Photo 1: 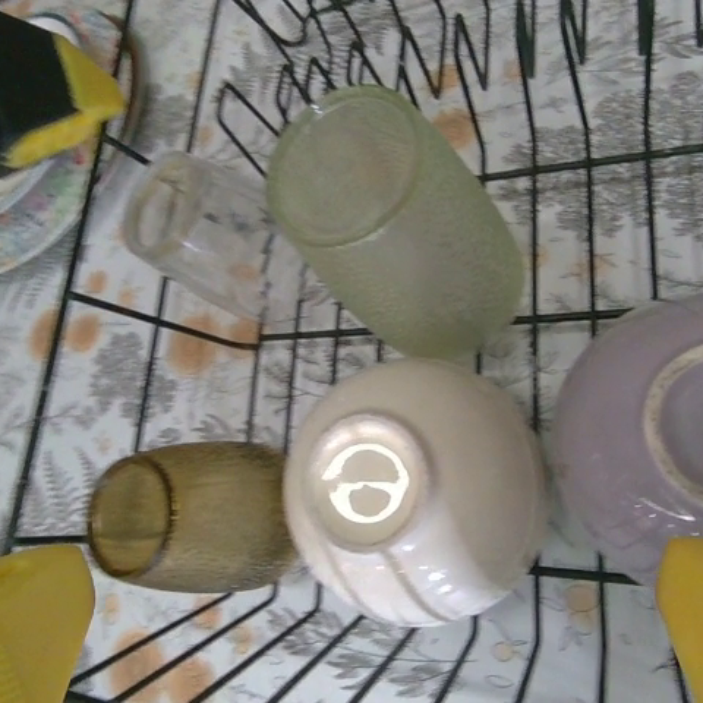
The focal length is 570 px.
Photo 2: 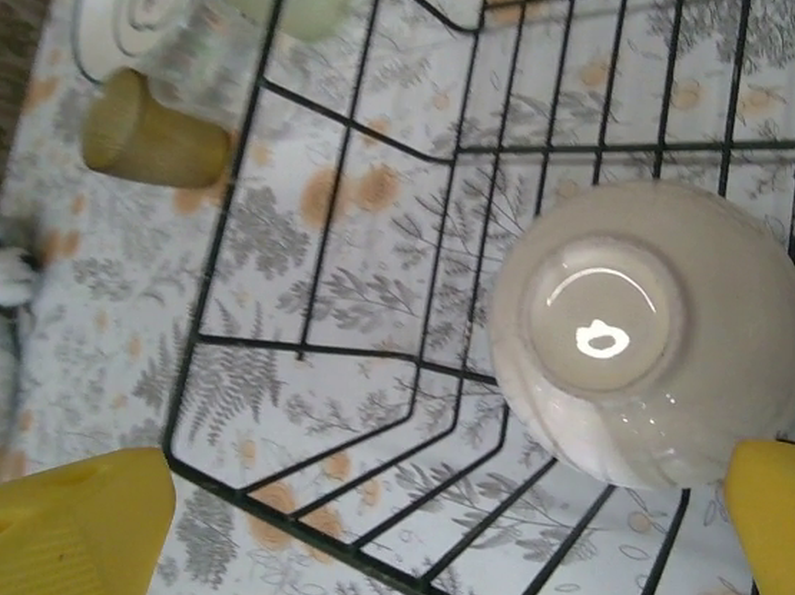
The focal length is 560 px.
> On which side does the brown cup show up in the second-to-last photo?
Left
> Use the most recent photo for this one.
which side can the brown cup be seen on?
Left
